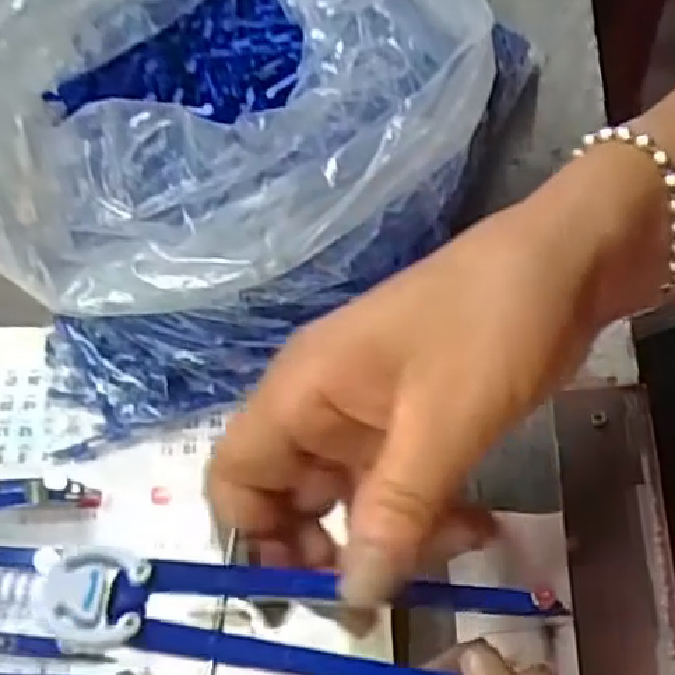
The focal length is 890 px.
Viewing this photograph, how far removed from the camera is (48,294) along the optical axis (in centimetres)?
31.1

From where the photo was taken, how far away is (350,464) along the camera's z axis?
26.5 centimetres

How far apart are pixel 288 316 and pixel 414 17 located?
0.130 metres

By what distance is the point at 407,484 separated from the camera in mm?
223

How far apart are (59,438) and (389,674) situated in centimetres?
18.6

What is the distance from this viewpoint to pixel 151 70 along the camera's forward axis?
390mm

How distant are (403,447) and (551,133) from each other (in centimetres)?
22.7

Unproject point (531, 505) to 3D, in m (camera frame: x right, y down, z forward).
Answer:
(0.071, 0.061, 0.315)

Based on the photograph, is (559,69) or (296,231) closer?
(296,231)

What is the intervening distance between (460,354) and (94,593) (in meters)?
0.106

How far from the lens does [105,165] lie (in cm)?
30.7

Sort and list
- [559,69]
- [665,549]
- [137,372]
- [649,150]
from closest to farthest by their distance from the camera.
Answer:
1. [649,150]
2. [665,549]
3. [137,372]
4. [559,69]

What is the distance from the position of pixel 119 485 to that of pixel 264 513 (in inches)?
4.61

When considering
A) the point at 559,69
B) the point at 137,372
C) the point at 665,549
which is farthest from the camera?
the point at 559,69

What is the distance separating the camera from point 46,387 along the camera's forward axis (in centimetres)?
37.4

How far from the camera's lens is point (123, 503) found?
344mm

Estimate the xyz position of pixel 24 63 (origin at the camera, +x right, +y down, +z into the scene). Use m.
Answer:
(-0.115, -0.100, 0.382)

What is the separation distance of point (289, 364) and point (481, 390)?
0.166 feet

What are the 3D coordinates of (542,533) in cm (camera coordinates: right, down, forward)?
(7.4, 7.0, 30.8)

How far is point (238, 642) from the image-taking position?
0.222m

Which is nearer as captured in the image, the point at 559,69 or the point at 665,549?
the point at 665,549

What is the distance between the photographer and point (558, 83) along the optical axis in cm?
41.4

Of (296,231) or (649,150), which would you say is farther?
(296,231)
